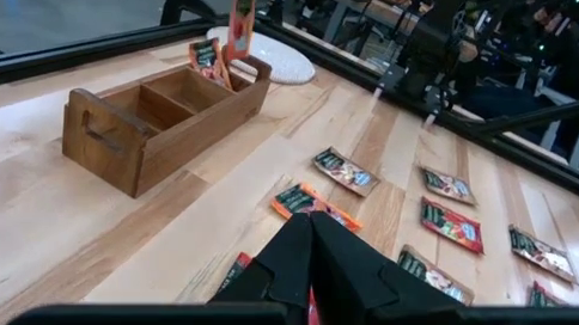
The point at <46, 31> farther than the point at <49, 50> by? Tell me briefly.
The point at <46, 31> sits 1797 millimeters further back.
nearer the camera? the box @ <165, 112> or the point at <1, 143>
Tell me briefly.
Going with the point at <1, 143>.
Can you see whether the point at <22, 74> or the point at <163, 200> is farther from the camera? Tell me briefly.
The point at <22, 74> is more distant.
does the camera sit more than 1000 millimeters from the point at <275, 149>
Write 1 for yes and 0 for no.
0
The box @ <165, 112> to the point at <1, 143>, how far? Tell me briefly.
Approximately 135 millimeters.
Could you check if the point at <212, 141> is closer to the camera than 300 millimeters? Write 1 for yes and 0 for no.
0
Give the 3D distance separating the point at <212, 141> and the point at <163, 200>. Tell me briefly.
That's roughly 99 millimeters.
